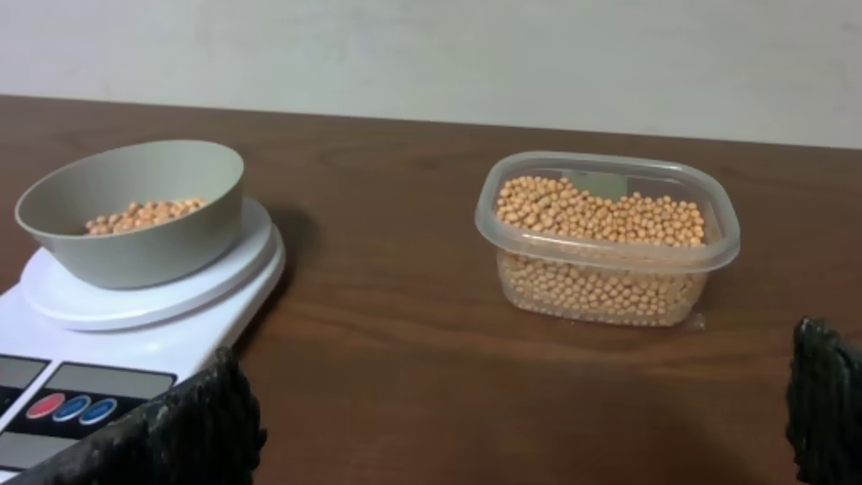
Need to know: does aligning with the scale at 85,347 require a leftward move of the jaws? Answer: Yes.
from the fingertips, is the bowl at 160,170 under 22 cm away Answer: No.
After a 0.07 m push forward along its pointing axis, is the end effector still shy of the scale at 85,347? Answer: Yes.
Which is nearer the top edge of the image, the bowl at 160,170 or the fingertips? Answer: The bowl at 160,170.
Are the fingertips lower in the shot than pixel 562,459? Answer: No.
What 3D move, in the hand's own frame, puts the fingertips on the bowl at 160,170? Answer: Left by 24.5 cm / down by 6.7 cm / forward by 28.0 cm.
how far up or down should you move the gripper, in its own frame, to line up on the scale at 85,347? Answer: Down by 12.6 cm.
